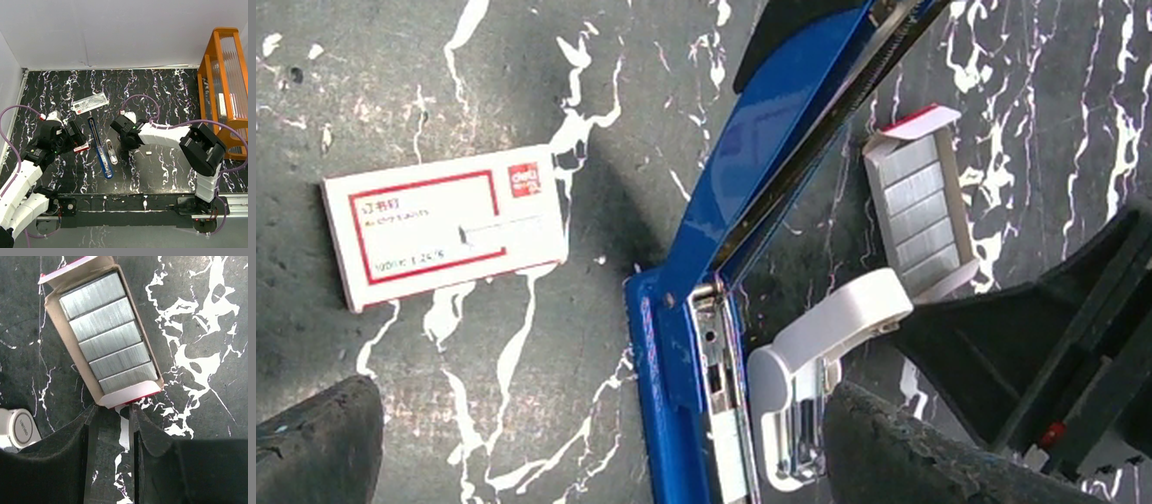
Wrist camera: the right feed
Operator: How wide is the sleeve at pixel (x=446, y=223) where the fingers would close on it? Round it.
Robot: about 4 cm
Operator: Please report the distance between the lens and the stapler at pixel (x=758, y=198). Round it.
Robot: about 22 cm
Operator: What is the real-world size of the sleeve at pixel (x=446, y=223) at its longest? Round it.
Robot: about 7 cm
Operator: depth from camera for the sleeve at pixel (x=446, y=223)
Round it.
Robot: about 22 cm
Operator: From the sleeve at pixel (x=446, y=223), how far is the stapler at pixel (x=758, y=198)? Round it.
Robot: about 9 cm
